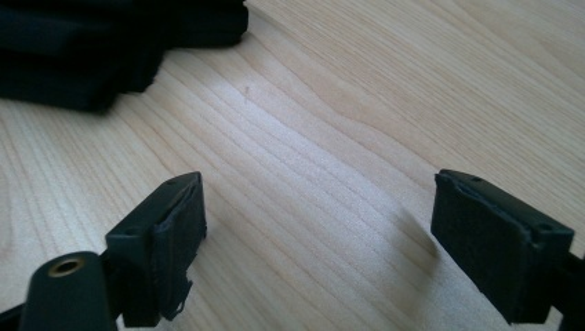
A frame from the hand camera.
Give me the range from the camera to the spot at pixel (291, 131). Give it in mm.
125 mm
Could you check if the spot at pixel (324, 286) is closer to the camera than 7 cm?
no
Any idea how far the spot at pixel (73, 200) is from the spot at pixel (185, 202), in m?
0.063 m
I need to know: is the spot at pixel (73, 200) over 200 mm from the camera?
no
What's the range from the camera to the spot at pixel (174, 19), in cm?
13.6 cm
